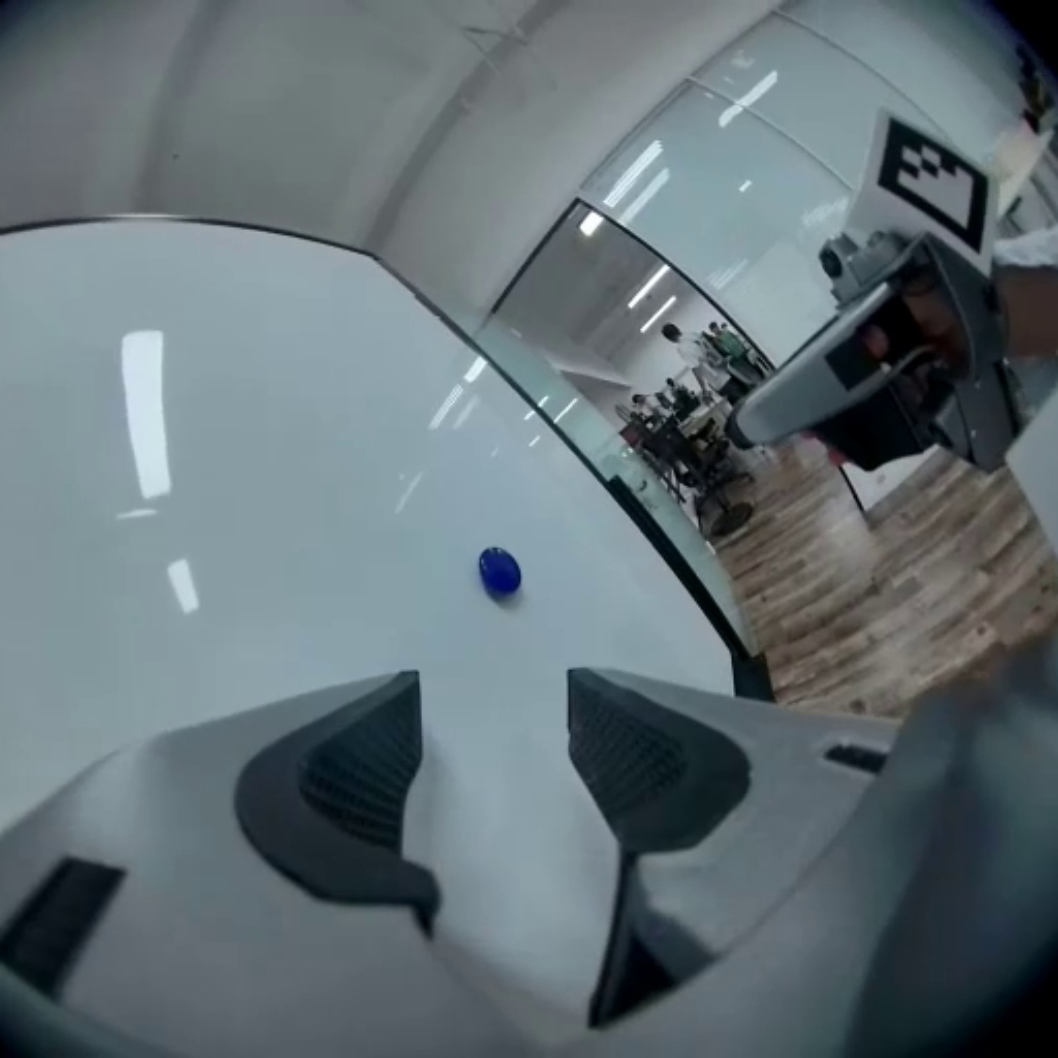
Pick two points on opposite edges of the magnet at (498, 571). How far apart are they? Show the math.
True size: about 3.2 cm
Edge pixels: (490, 549), (510, 599)
Apparent size = sqrt((510 - 490)^2 + (599 - 549)^2) = 54 px
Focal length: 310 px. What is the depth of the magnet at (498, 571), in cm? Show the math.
Distance = focal length * true size / apparent size = 310 * 3.2 / 54 = 18.4 cm
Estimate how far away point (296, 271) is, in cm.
25.6
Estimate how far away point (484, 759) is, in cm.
11.9
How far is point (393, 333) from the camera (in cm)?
29.6
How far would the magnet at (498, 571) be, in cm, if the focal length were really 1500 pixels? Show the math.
Distance = focal length * true size / apparent size = 1500 * 3.2 / 54 = 88.9 cm
